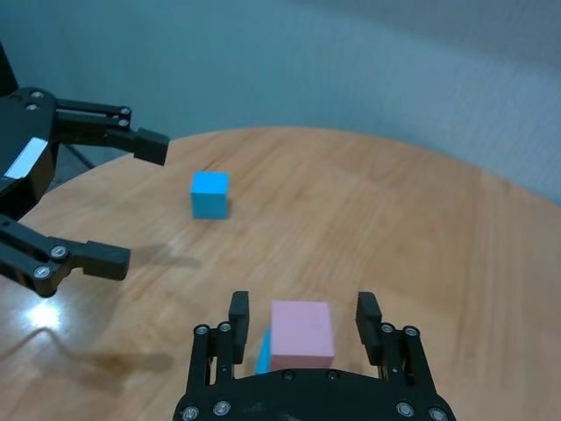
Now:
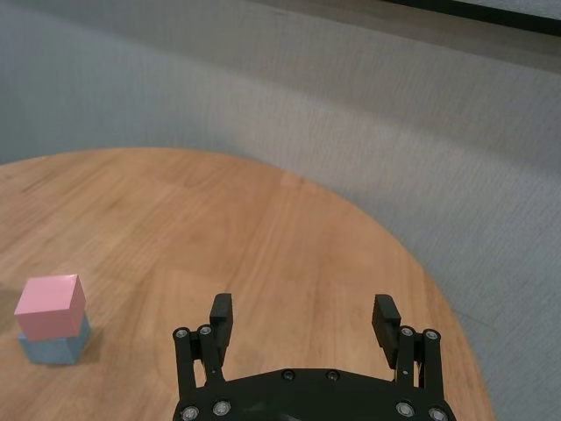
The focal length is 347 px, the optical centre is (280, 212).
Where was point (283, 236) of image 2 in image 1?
[509, 259]
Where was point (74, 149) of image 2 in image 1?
[215, 123]
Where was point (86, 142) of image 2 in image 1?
[229, 116]
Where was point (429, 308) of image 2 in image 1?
out of view
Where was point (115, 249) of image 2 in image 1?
[312, 253]
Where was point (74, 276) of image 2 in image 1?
[325, 305]
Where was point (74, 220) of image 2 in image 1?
[260, 211]
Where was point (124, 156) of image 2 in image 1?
[294, 137]
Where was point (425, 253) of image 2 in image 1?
out of view
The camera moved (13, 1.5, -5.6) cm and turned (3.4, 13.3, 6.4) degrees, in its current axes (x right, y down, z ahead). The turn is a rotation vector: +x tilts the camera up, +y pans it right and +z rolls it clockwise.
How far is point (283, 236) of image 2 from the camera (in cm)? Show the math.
In image 1: (509, 259)
Lens distortion: small
Without the rotation = (509, 259) rotated by (-3.4, -13.3, -6.4) degrees = (413, 255)
Parallax in x = 413 − 283 = 130 px
Pixels from centre = 413 − 280 = 133 px
Depth = (focal length × move right − pixels from centre × move ahead) / parallax = (347 × 13 − 133 × (-5.6)) / 130 = (4511 − (-744.8)) / 130 = 5255.8 / 130 = 40.4 cm
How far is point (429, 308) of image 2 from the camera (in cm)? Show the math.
In image 1: out of view, so can't triangulate
Depth ≈ 33.9 cm
